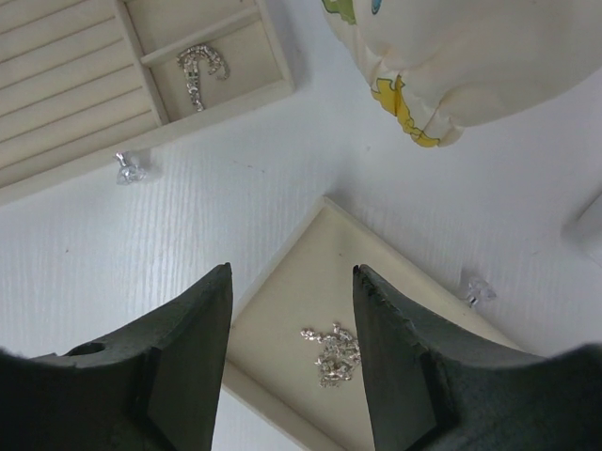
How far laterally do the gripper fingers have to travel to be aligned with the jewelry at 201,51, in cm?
Left: 5.6cm

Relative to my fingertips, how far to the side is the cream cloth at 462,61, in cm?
Right: 4.2cm

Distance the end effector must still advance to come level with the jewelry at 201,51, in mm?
161mm

